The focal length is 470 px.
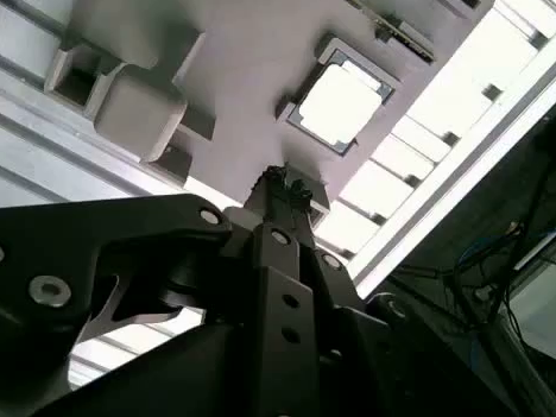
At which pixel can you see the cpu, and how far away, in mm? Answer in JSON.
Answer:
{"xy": [339, 106], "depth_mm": 314}

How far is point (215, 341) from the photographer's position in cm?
8.3

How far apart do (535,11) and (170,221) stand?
30.5 cm

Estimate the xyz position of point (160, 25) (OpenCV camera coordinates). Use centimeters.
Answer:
(-7.4, -11.5, 29.8)

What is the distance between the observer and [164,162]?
0.309m

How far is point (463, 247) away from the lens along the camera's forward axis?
142.2 centimetres

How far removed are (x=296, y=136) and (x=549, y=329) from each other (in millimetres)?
1400

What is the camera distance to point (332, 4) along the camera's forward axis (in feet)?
0.978

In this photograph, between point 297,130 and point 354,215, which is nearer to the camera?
point 297,130

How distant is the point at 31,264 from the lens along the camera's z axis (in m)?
0.076

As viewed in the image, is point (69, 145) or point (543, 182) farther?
point (543, 182)

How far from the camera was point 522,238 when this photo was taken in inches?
48.04

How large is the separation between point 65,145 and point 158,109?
0.192 meters

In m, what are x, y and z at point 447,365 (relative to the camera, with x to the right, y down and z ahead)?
(0.037, 0.035, 0.105)

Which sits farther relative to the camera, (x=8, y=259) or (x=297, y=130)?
(x=297, y=130)

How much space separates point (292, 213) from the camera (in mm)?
158

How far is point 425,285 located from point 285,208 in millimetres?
1327

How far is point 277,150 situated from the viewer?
1.124ft
